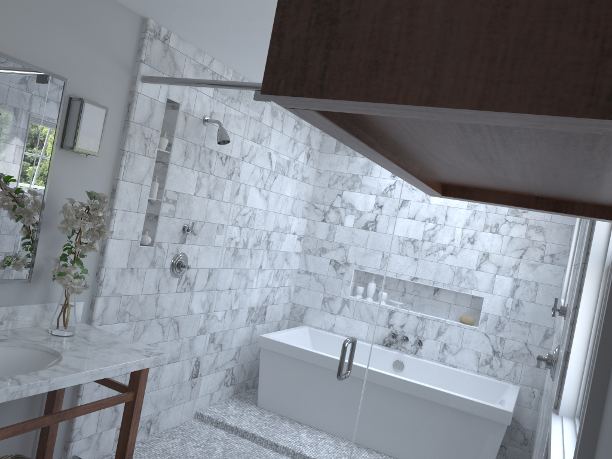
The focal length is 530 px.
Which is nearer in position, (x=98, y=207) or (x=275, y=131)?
(x=98, y=207)

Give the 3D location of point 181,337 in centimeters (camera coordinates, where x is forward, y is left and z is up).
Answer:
(529, 124, -108)

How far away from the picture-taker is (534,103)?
0.34 m

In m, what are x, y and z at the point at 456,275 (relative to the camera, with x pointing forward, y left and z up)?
(6.24, -1.78, -0.54)

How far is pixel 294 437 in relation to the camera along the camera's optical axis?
4803mm

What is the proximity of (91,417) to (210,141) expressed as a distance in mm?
3294

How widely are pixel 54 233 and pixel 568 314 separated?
4.10 m

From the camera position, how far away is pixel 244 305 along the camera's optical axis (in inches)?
229

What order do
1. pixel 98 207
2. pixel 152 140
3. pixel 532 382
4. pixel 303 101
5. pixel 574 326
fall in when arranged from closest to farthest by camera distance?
pixel 303 101, pixel 574 326, pixel 98 207, pixel 532 382, pixel 152 140

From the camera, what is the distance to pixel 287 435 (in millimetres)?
4822

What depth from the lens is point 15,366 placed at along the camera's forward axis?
2266mm

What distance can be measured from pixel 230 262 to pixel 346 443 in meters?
2.24

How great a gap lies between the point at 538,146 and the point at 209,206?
568 cm

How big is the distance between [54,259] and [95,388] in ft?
9.74

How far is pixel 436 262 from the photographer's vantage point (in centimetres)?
634

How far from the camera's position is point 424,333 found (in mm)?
5934

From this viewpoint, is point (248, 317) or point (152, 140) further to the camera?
point (152, 140)

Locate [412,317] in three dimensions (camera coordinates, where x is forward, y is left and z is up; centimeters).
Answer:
(603, -121, -100)

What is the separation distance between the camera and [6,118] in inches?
89.2

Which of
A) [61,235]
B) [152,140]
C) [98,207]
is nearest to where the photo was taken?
[98,207]

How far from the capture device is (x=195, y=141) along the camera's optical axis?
6.37 meters

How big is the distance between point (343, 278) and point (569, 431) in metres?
4.78

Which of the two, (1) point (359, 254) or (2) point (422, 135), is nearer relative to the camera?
(2) point (422, 135)
